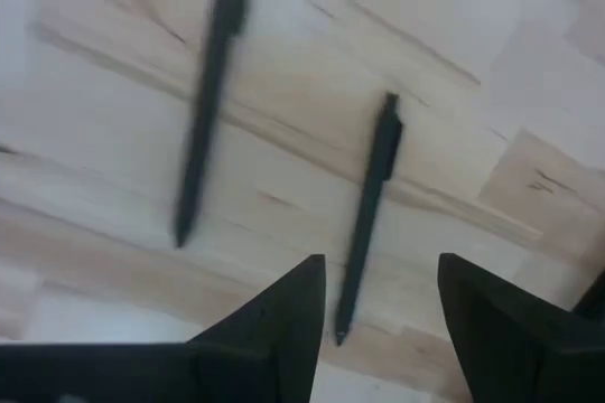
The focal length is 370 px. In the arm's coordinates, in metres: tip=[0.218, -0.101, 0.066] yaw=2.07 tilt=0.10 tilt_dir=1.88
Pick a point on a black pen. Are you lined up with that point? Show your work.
Black pen: at (387, 134)
Where the gripper would land: (352, 180)
Offset right in the image ≈ 0.017 m
Offset up in the image ≈ 0.023 m
Image right, in the arm's axes = (cos(yaw), sin(yaw)) = (cos(2.07), sin(2.07)) = (-0.479, 0.878)
Image up, in the arm's axes = (-sin(yaw), cos(yaw)) = (-0.878, -0.479)
Move = offset right * image right + offset up * image up = 0.017 * (-0.479, 0.878) + 0.023 * (-0.878, -0.479) = (-0.028, 0.004) m
Goal = tip + move = (0.218, -0.101) + (-0.028, 0.004) = (0.190, -0.097) m
Length of the move = sqrt((-0.028)^2 + 0.004^2) = 0.028 m
Lined up (within 0.02 m)? 0.028 >= 0.02, so no
